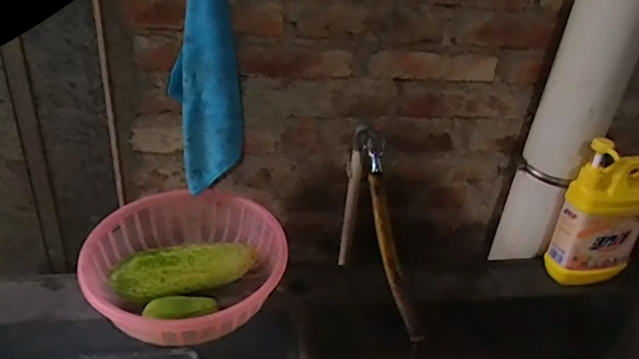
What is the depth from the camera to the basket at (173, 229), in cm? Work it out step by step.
Opposite edges: (76, 269), (285, 267)
Physical span parallel to the image plane ~ 29.9 cm
Span in pixels = sqrt((285 - 76)**2 + (269 - 267)**2) = 209 px
Focal length ~ 500 px
Distance from the camera = focal length * physical span / span in pixels = 500 * 29.9 / 209 = 71.5 cm
